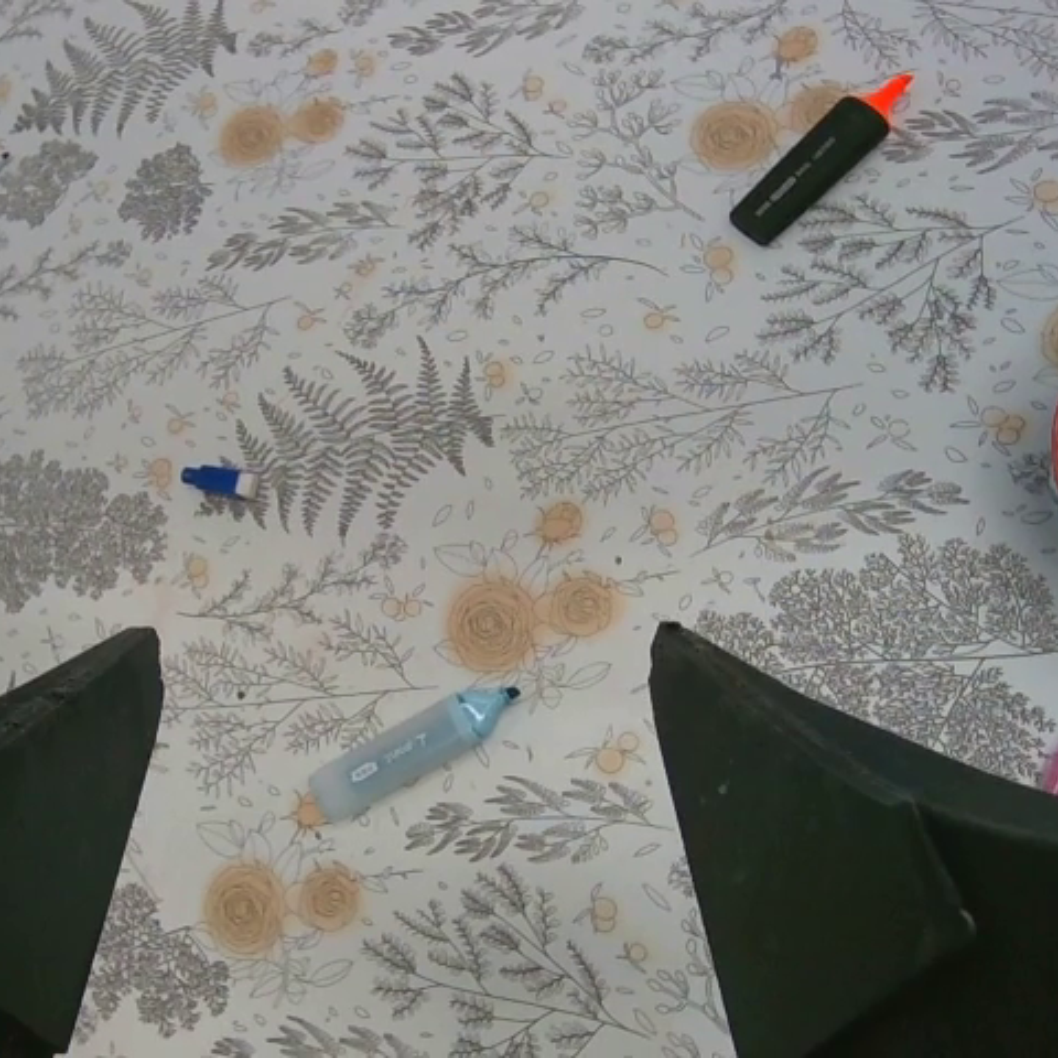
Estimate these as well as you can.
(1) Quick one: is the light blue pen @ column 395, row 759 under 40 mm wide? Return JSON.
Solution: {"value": true}
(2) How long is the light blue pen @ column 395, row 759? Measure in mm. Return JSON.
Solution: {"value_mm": 102}
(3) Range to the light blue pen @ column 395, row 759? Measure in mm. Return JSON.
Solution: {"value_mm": 376}
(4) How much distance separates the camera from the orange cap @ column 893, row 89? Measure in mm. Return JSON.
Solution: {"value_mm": 389}
